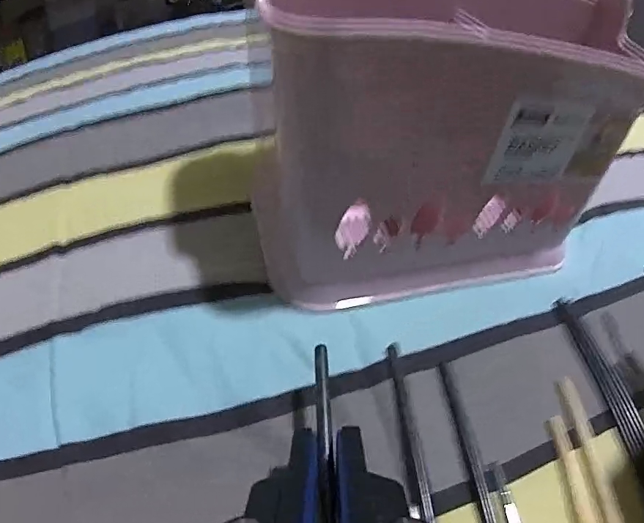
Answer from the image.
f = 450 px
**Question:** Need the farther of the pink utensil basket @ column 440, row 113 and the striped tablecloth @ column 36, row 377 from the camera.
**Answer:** striped tablecloth

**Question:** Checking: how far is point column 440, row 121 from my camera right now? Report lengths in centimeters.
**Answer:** 12.6

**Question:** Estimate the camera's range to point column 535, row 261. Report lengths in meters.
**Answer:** 0.193

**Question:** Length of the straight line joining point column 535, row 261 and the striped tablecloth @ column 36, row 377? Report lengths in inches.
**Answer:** 8.7

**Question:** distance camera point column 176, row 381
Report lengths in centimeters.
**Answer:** 15.1

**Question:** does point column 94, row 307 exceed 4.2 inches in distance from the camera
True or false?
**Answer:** True

